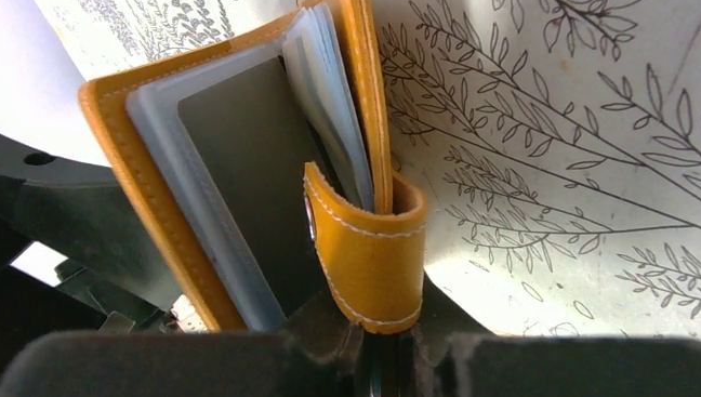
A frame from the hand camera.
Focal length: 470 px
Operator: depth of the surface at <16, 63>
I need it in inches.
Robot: around 22.3 in
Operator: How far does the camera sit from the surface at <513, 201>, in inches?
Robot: around 4.5 in
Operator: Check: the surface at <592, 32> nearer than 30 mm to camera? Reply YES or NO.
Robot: NO
